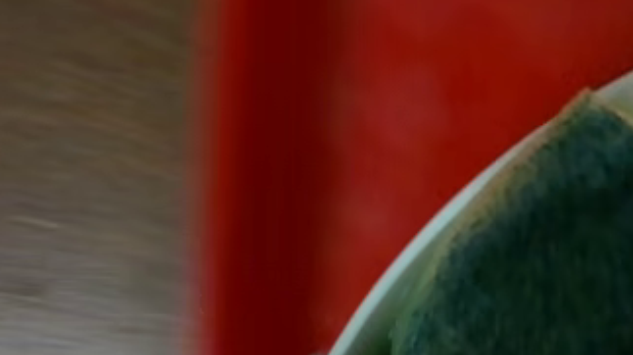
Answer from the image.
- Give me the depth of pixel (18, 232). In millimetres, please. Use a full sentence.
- The distance from the camera to pixel (18, 232) is 128 mm.
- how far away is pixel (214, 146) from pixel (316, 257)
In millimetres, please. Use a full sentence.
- Pixel (316, 257) and pixel (214, 146) are 26 mm apart.
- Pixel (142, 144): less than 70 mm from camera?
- no
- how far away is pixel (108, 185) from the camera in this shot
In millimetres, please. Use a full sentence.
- Pixel (108, 185) lies at roughly 122 mm from the camera.
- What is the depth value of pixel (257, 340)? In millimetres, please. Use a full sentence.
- Pixel (257, 340) is at a depth of 115 mm.
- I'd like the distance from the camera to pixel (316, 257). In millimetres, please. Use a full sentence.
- Pixel (316, 257) has a depth from the camera of 110 mm.
